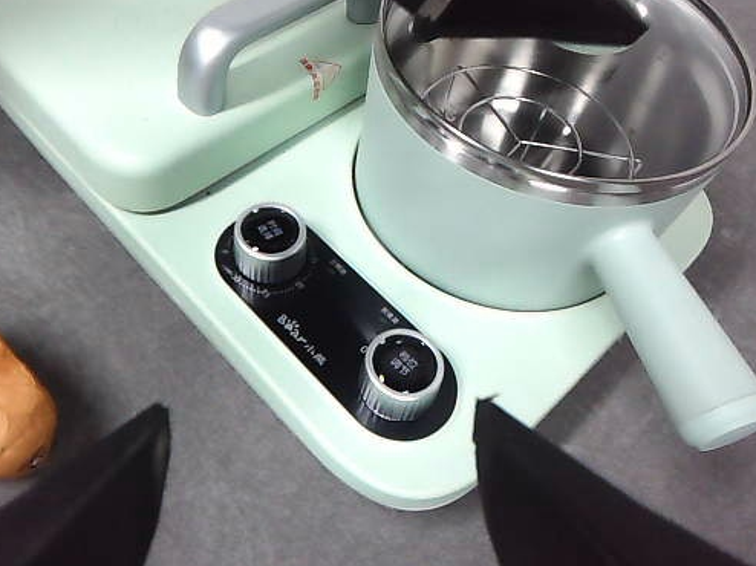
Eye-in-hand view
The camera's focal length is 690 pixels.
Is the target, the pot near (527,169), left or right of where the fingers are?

Right.

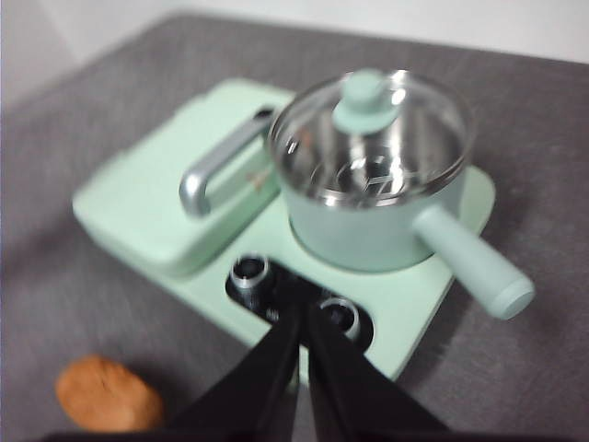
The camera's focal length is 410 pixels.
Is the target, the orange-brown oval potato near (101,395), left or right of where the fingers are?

Left.

